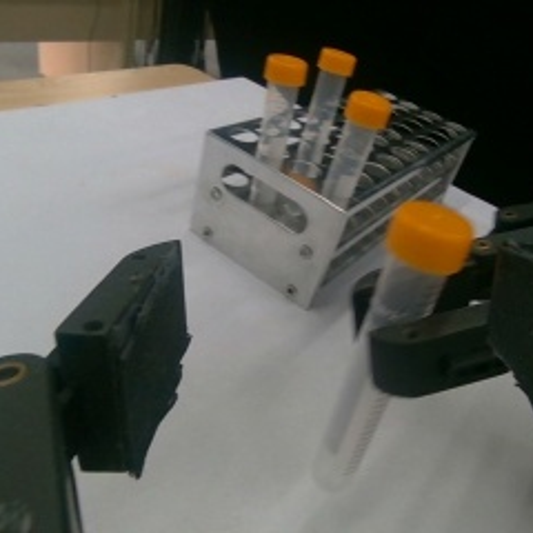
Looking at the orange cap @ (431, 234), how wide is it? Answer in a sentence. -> The breadth of the orange cap @ (431, 234) is about 2.0 cm.
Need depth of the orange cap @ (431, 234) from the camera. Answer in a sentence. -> Measured from the camera, the orange cap @ (431, 234) is 11.9 cm away.
